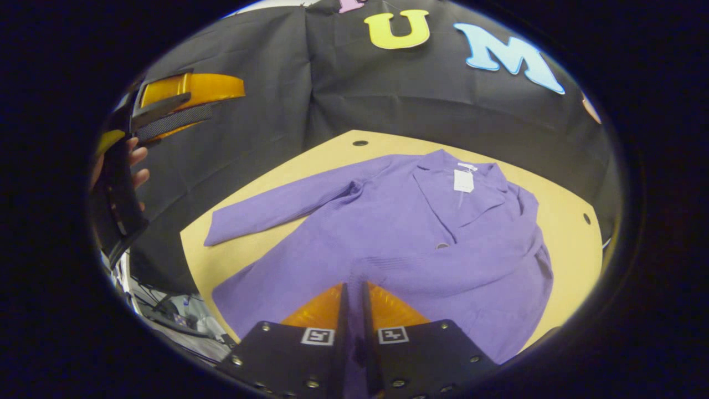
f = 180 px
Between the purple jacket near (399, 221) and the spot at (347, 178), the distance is 15.3 cm.
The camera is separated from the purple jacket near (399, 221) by 25.6 cm.
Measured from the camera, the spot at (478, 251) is 18.8 cm away.
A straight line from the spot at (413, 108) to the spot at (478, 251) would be 57.5 cm long.
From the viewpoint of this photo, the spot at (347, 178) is 35.2 cm away.
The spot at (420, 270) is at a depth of 18.0 cm.
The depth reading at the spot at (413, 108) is 52.9 cm.
